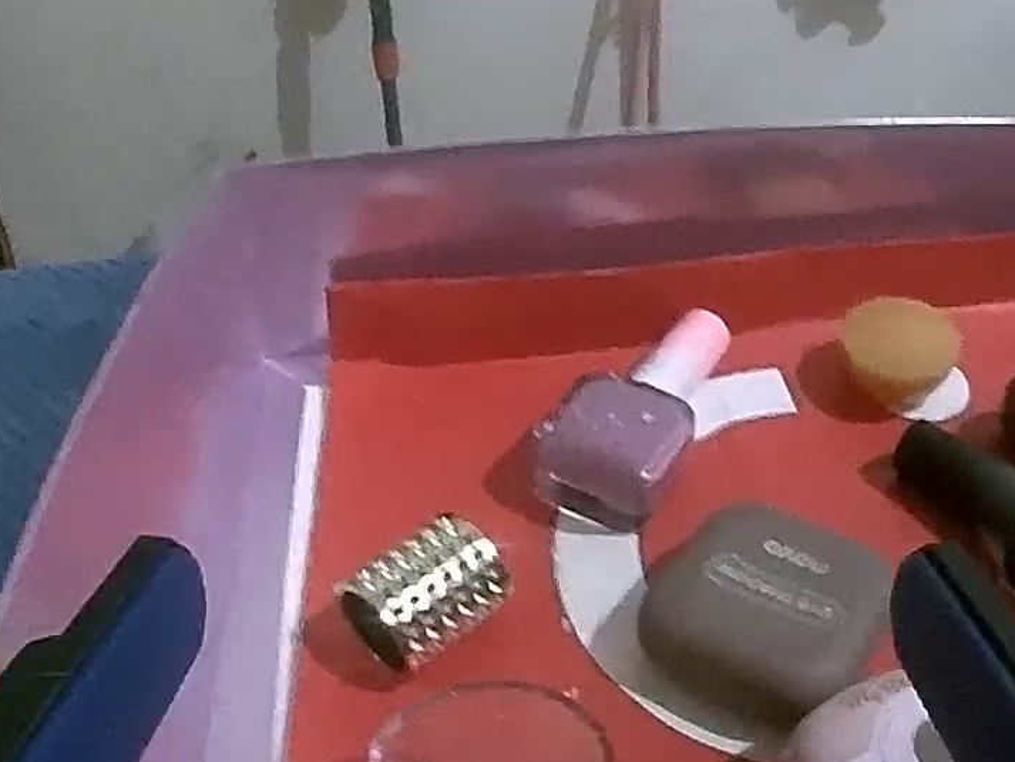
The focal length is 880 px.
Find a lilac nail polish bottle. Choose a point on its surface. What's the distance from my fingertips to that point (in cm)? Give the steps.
Where the fingertips would meet: pixel (540, 531), depth ≈ 13.1 cm
Lilac nail polish bottle: pixel (608, 450), depth ≈ 21.2 cm
Ahead = object depth − fingertip depth = 21.2 − 13.1 = 8.1 cm
Right of the fingertips ≈ 1.6 cm
Down from the fingertips ≈ 0.1 cm
Straight-line distance = √(ahead² + right² + down²) = √(8.1² + 1.6² + 0.1²) = 8.3 cm
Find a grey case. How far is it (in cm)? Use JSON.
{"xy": [766, 611], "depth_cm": 16.7}
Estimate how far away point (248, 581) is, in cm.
19.8
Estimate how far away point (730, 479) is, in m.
0.229
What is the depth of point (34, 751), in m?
0.064
